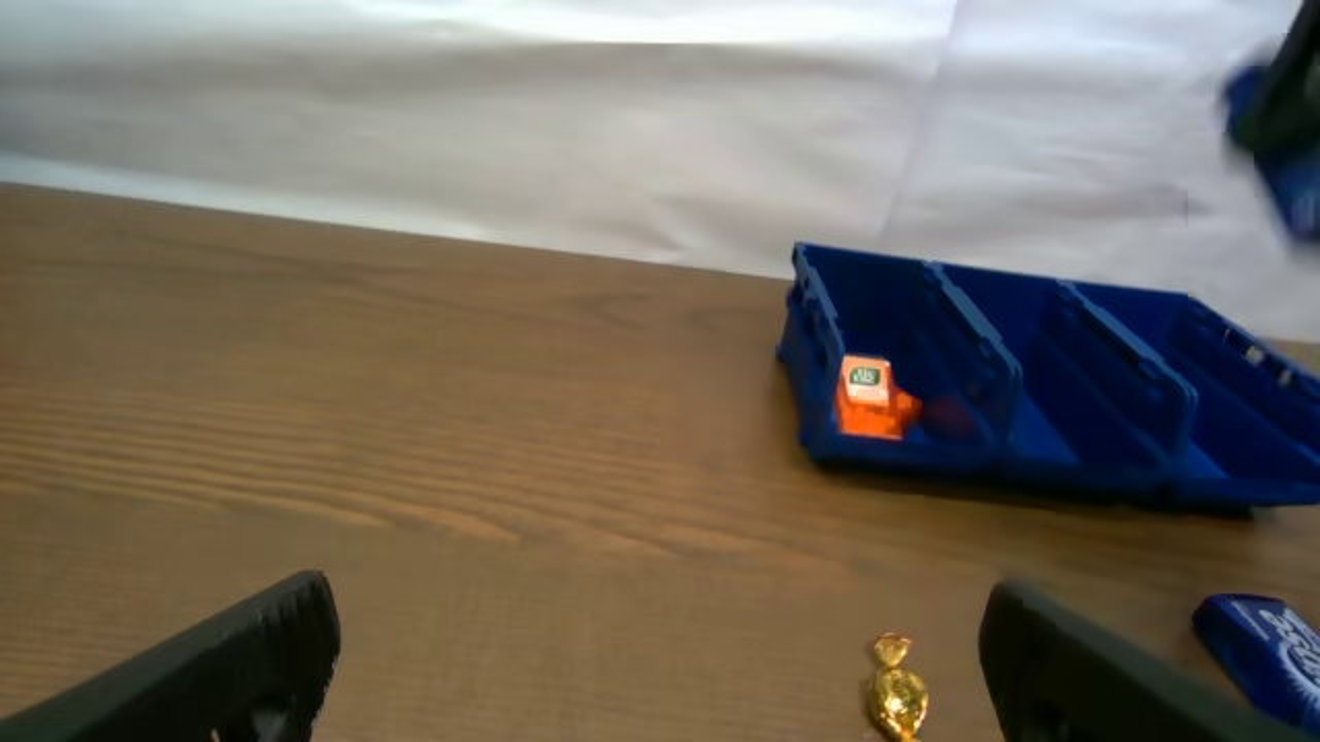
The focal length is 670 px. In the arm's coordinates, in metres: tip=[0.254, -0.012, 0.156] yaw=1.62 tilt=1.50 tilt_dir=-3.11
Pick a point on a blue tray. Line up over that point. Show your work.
Blue tray: at (1073, 464)
Spot straight below the gripper: below the picture
Offset right in the picture ≈ 0.251 m
Offset up in the picture ≈ 0.250 m
Picture right, in the arm's axes = (cos(yaw), sin(yaw)) = (cos(1.62), sin(1.62)) = (-0.049, 0.999)
Picture up, in the arm's axes = (-sin(yaw), cos(yaw)) = (-0.999, -0.049)
Move = offset right × picture right + offset up × picture up = 0.251 × (-0.049, 0.999) + 0.250 × (-0.999, -0.049) = (-0.262, 0.238) m
Target = tip + move = (0.254, -0.012) + (-0.262, 0.238) = (-0.008, 0.226) m
Length of the move = √((-0.262)² + 0.238²) = 0.354 m
Already lined up (within 0.02 m)? 0.354 ≥ 0.02, so no
